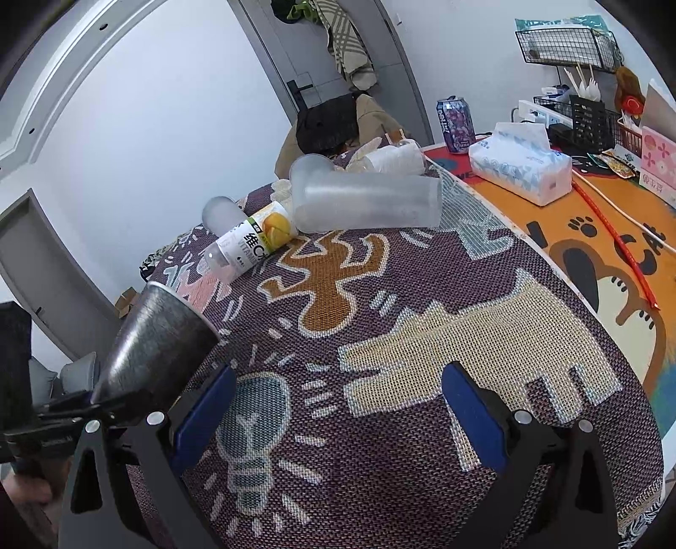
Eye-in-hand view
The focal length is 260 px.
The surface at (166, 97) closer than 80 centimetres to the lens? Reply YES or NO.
NO
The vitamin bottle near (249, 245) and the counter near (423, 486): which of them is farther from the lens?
the vitamin bottle
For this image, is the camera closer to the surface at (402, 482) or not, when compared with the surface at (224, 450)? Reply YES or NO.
YES
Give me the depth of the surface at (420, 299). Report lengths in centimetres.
approximately 21.1 centimetres
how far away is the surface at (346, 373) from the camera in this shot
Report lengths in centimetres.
approximately 18.8 centimetres
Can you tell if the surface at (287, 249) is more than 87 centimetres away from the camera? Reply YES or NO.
NO
